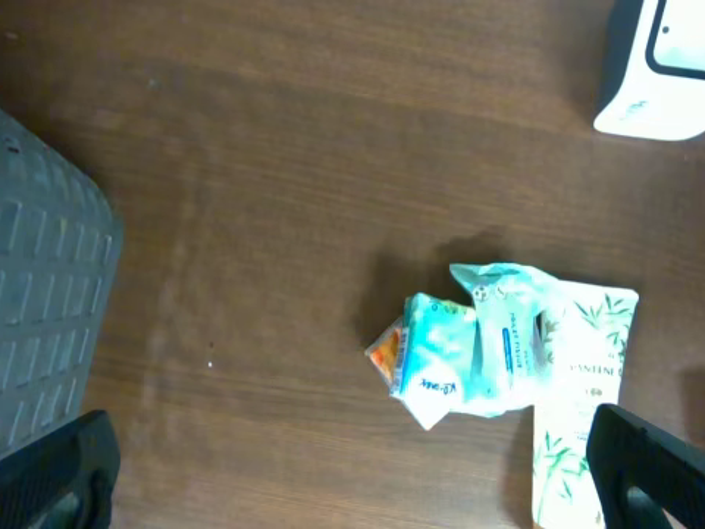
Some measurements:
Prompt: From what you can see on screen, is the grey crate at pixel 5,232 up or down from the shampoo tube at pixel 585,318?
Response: up

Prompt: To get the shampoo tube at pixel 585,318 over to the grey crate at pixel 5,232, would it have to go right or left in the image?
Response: left

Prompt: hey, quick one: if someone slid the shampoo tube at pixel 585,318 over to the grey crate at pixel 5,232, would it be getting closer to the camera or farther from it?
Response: closer

